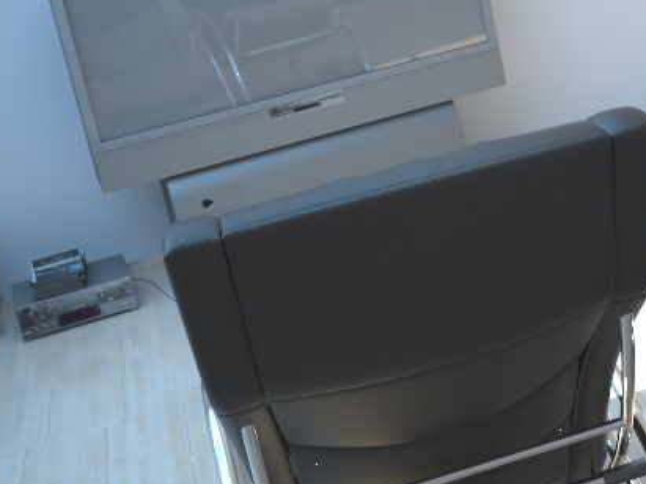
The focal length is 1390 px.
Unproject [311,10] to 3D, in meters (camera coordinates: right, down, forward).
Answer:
(-0.05, -0.92, 5.51)

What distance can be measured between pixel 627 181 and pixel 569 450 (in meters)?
0.81

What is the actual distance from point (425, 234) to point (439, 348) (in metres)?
0.22

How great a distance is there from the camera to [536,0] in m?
6.10

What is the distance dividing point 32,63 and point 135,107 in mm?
666

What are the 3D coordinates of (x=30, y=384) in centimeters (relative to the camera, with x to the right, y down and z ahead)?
(-102, 49, 517)

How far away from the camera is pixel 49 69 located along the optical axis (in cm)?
588

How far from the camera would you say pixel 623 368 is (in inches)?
92.8

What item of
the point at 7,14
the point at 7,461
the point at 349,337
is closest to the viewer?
the point at 349,337

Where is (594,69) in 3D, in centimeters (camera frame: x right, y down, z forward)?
(124, -78, 623)

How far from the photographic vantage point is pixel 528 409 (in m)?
2.46

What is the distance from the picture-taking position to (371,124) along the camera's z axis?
569 cm

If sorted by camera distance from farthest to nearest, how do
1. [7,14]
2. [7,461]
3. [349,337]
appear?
[7,14] > [7,461] > [349,337]

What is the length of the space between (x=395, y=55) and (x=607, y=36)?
1157 millimetres

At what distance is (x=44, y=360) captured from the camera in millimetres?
5368

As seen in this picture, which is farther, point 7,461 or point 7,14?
point 7,14

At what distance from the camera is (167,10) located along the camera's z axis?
538 centimetres

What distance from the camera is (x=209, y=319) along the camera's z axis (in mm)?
2014

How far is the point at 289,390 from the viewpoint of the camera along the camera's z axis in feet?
7.05

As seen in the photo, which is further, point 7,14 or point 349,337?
point 7,14

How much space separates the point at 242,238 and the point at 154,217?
13.8 feet

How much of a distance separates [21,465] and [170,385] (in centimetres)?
56
